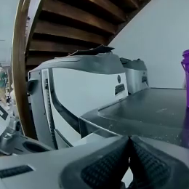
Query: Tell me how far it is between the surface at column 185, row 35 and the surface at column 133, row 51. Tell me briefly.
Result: Best guess: 30.9 in.
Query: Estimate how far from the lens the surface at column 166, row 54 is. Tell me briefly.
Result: Close to 46.0 in.
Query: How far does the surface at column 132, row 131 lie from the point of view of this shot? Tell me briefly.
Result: Somewhere near 7.8 in.
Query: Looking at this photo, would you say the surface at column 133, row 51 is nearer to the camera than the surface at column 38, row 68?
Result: No
